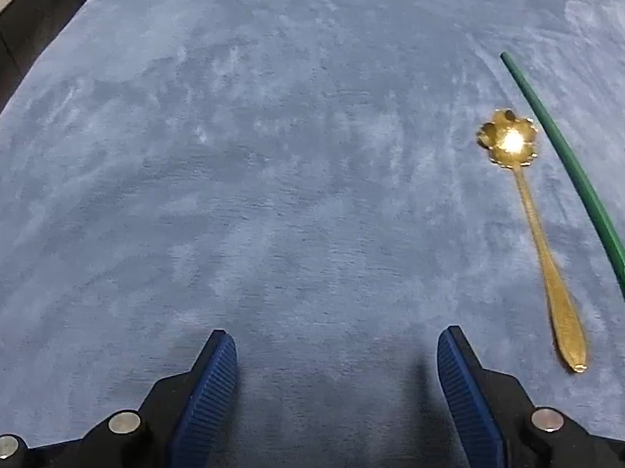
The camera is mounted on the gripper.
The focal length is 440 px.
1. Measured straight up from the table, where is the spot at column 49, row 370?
Approx. 0.0 cm
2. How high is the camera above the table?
Approx. 14.9 cm
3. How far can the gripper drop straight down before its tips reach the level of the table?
Approx. 2.0 cm
